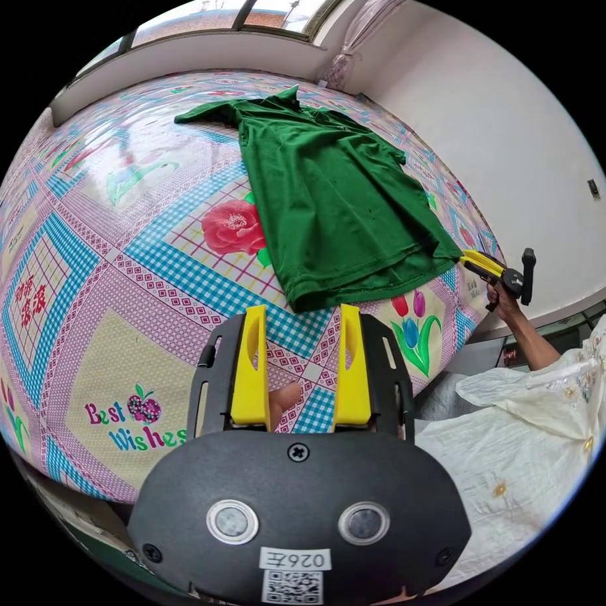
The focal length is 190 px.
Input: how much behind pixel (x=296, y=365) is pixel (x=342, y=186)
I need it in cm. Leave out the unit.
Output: 11.8
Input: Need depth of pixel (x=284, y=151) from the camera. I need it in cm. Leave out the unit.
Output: 31.0
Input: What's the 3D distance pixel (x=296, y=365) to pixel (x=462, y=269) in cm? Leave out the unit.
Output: 57.9
